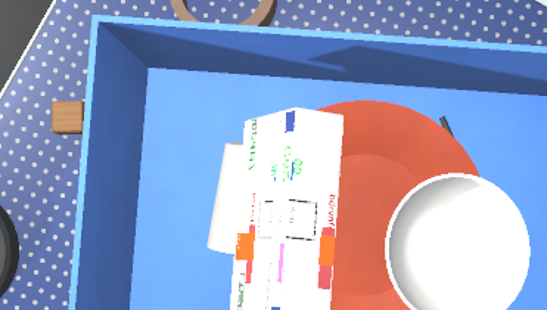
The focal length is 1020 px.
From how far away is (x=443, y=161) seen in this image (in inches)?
33.04

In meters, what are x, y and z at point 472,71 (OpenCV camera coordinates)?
(0.166, -0.069, 0.846)

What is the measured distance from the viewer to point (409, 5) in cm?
96.7

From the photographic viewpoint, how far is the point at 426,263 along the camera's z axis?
82.5 cm

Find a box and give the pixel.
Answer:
(286,231)

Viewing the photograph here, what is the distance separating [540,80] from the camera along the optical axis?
2.833 feet

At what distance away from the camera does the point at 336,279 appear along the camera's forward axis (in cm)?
85.2

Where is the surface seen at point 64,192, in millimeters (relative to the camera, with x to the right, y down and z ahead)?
(-198, 36, 970)

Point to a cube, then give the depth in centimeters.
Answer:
(68, 117), 94.6 centimeters

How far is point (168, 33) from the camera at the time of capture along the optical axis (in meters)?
0.78

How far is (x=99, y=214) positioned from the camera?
80.2cm

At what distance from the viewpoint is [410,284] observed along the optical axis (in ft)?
2.67
